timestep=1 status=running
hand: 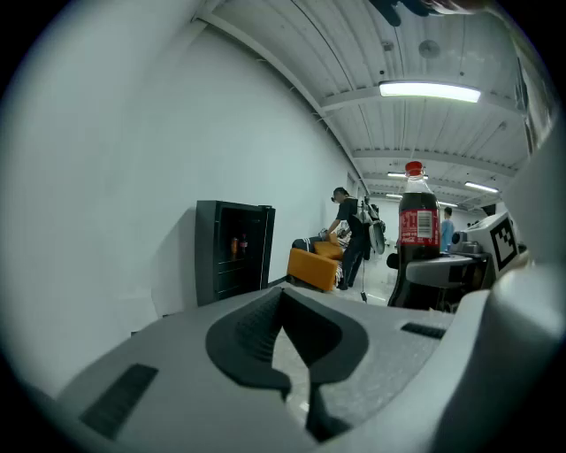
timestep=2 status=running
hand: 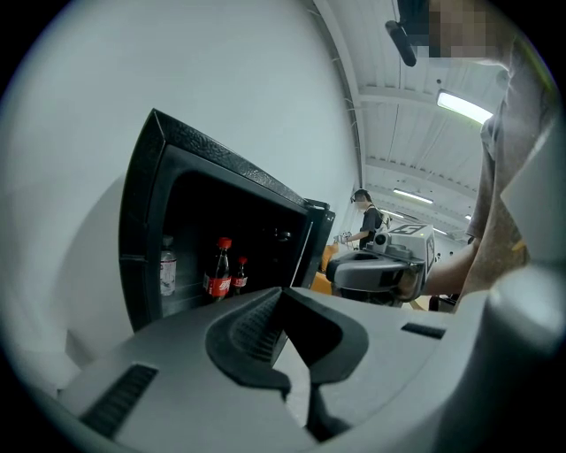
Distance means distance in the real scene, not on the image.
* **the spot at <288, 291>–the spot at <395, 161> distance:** 12 feet
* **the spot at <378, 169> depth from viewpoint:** 9 feet
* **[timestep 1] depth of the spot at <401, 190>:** 13 feet
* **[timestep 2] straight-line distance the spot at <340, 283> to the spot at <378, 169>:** 13 feet
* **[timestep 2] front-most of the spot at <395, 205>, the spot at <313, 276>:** the spot at <313, 276>
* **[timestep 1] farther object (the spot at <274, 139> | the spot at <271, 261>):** the spot at <271, 261>
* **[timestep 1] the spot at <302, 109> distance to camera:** 5 feet
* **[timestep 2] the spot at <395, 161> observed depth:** 8 feet
